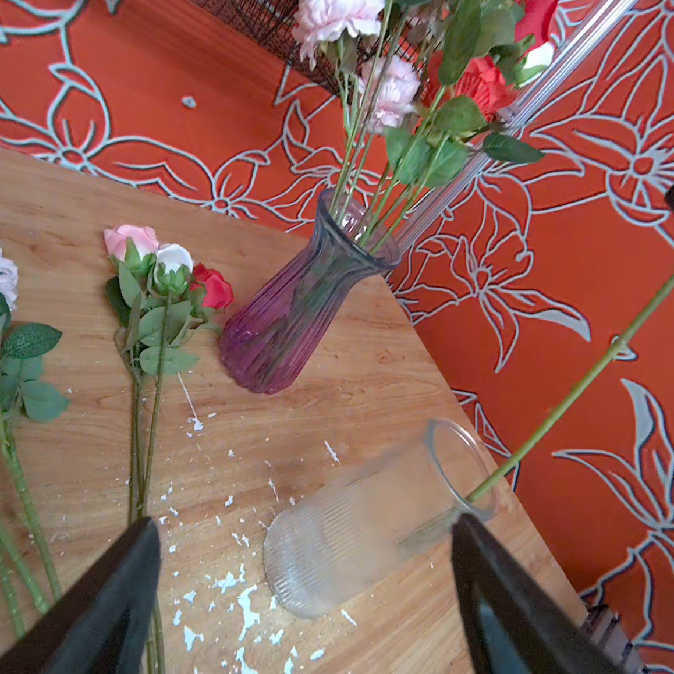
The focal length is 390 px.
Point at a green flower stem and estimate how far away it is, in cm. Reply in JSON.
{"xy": [4, 437], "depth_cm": 27.7}
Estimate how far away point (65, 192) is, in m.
0.492
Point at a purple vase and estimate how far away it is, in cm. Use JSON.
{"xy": [276, 330], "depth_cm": 41.6}
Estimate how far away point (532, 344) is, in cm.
73.9
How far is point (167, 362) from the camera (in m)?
0.402
